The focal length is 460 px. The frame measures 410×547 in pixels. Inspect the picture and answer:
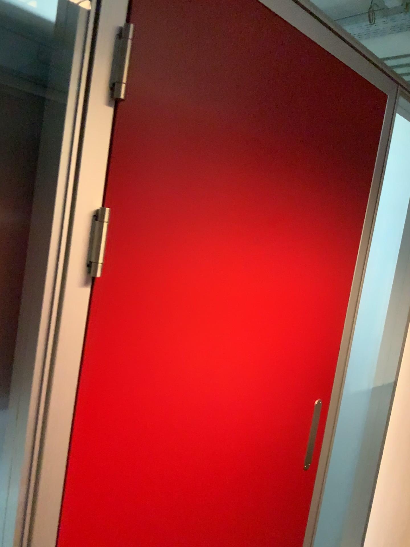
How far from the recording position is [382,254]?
6.02ft

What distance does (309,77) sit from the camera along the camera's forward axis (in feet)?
3.70

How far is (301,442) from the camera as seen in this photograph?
4.64 ft

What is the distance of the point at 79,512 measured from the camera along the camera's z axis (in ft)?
2.86

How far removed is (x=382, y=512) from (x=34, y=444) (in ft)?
6.18

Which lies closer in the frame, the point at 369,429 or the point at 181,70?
the point at 181,70

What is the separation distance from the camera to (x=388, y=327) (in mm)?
1896

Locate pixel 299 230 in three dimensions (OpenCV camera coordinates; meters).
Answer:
(0.25, -0.10, 1.22)

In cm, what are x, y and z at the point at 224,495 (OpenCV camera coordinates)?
(5, 59, 119)

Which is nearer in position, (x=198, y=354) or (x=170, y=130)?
(x=170, y=130)

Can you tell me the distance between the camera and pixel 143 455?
3.17ft

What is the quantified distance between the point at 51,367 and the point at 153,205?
0.35 meters

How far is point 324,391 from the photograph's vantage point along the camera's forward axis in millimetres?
1438

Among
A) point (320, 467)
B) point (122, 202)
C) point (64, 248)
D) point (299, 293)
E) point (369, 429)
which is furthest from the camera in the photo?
point (369, 429)

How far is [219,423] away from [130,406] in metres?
0.30

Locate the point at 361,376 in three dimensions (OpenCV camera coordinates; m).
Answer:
(0.67, 0.46, 1.95)

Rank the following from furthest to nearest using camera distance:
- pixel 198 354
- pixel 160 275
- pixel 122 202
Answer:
pixel 198 354, pixel 160 275, pixel 122 202

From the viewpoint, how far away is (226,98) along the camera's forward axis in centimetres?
95

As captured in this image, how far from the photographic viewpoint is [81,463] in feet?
2.81

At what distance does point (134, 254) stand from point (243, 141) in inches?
14.5

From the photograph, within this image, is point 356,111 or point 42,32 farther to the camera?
point 356,111

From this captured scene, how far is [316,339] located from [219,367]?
1.35 ft

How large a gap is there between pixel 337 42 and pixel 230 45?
39cm
